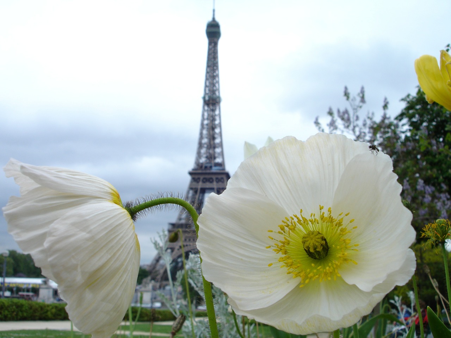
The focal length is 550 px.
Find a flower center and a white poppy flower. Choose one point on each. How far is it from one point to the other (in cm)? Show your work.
Flower center: at (314, 245), depth ≈ 23.6 cm
White poppy flower: at (309, 238), depth ≈ 23.8 cm
Difference in the image plane ≈ 0.3 cm
Depth difference = 23.8 - 23.6 = 0.2 cm
Total distance = sqrt(difference in the image plane^2 + depth difference^2) = sqrt(0.3^2 + 0.2^2) = 0.4 cm
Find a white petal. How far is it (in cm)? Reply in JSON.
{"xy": [316, 308], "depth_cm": 22.0}
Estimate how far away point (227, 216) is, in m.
0.238
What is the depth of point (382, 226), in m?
0.219
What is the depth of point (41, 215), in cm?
22.7
